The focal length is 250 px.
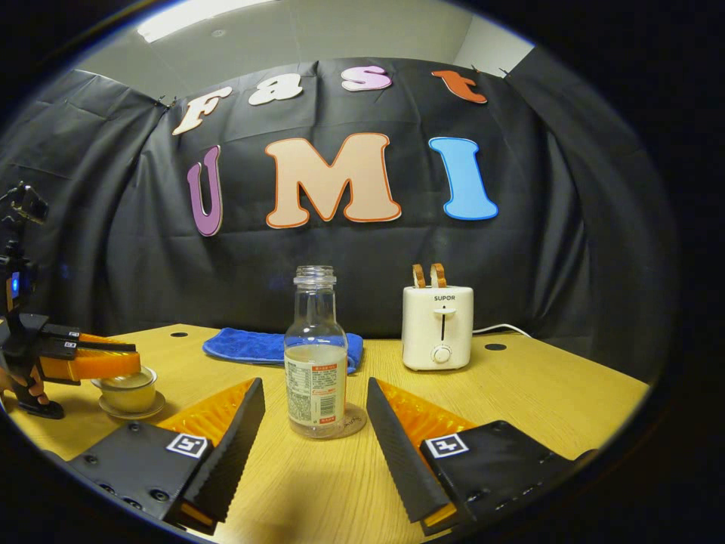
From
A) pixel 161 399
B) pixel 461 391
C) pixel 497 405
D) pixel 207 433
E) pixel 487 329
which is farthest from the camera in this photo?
pixel 487 329

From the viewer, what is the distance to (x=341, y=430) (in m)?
0.20

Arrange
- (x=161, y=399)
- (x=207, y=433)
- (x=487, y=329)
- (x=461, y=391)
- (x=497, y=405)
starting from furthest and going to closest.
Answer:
(x=487, y=329), (x=461, y=391), (x=497, y=405), (x=161, y=399), (x=207, y=433)

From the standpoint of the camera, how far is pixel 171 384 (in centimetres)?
24.6

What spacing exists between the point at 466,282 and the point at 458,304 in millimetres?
249

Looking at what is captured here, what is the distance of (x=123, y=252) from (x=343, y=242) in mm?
957

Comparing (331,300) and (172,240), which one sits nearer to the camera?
(331,300)

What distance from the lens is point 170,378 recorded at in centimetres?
26.7

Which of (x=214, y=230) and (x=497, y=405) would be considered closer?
(x=497, y=405)

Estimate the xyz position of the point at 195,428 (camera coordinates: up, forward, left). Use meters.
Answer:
(-0.078, 0.063, 0.068)

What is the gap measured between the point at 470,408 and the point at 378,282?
0.41 metres

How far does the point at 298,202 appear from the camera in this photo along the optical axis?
1.996 feet

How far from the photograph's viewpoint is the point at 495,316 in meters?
0.58

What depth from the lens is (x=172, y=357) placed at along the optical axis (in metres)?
0.36

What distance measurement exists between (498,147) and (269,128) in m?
0.73

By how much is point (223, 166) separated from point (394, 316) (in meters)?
0.75

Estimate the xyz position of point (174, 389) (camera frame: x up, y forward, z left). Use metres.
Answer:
(-0.202, 0.233, 0.270)

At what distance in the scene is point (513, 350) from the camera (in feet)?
1.42

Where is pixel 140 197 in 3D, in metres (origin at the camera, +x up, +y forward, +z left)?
(0.389, 0.650, 0.935)

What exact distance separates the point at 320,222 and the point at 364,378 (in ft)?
1.44

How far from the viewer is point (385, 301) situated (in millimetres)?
605

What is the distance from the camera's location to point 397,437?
8.1 centimetres

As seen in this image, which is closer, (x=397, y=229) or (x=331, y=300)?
(x=331, y=300)
